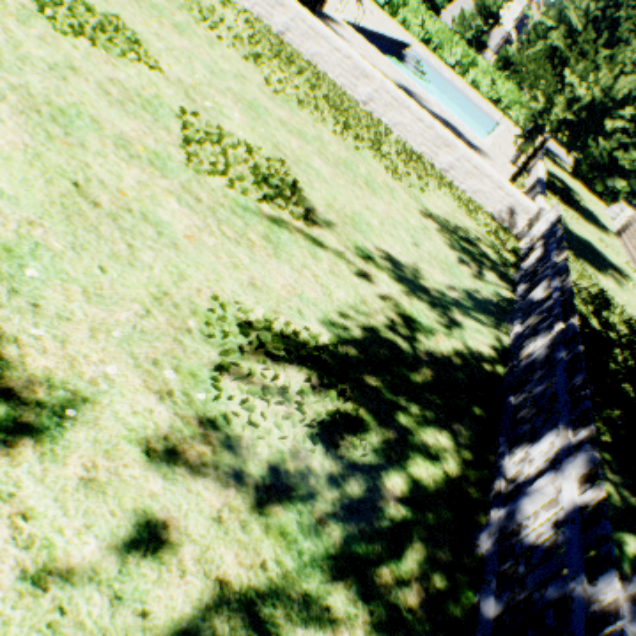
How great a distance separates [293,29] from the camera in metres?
14.1

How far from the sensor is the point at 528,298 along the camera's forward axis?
8.39 m

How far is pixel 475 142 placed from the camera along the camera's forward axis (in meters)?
21.8

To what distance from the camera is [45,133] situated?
217 inches

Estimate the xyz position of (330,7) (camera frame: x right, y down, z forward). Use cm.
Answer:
(74, -1275, 2471)

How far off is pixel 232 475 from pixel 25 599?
4.36 feet

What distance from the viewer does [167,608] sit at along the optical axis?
284 centimetres

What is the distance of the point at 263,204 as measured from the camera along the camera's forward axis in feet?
22.8

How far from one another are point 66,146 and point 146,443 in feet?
10.7

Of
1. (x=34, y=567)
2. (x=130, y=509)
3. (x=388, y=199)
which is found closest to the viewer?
(x=34, y=567)

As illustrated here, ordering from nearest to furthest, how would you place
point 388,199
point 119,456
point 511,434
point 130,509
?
point 130,509
point 119,456
point 511,434
point 388,199

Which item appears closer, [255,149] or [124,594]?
[124,594]

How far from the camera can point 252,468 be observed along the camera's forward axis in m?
3.80

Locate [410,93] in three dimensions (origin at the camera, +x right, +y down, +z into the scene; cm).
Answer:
(346, -802, 2079)

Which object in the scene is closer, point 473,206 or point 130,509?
point 130,509

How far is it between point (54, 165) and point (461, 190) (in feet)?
34.5

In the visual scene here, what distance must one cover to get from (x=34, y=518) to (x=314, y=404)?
7.32ft

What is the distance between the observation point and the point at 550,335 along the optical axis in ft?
21.5

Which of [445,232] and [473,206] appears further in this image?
[473,206]

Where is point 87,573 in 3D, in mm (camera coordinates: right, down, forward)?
(-1077, 1227, 2793)

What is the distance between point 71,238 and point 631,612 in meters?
4.56

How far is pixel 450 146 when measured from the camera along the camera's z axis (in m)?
13.7

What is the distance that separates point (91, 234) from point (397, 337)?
319 cm
